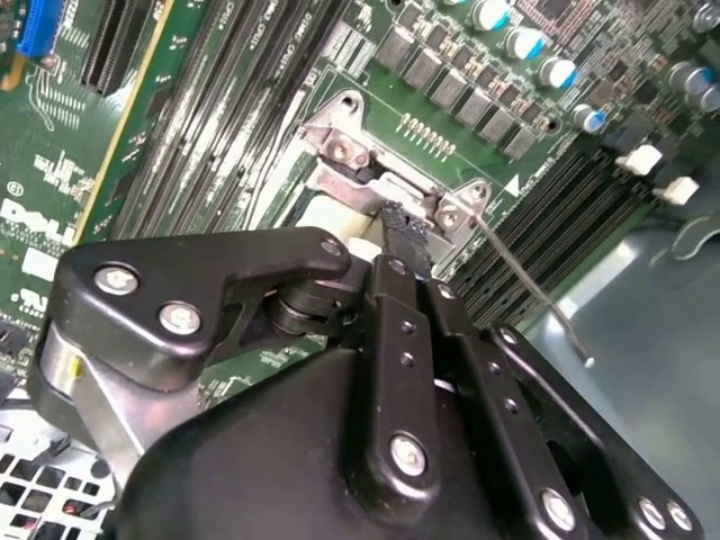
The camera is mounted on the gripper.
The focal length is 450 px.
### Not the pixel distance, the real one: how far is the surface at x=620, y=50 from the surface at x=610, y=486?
I'd say 12.7 cm.

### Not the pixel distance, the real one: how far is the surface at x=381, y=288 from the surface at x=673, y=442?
I'd say 10.4 cm.

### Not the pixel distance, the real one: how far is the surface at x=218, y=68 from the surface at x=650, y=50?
I'd say 13.5 cm.

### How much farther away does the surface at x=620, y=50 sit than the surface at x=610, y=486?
I'd say 5.4 cm.

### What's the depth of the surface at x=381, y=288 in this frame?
About 10.5 cm.

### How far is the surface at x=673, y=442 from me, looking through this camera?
Depth: 13.2 cm.

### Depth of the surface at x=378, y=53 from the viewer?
13.2 cm from the camera.

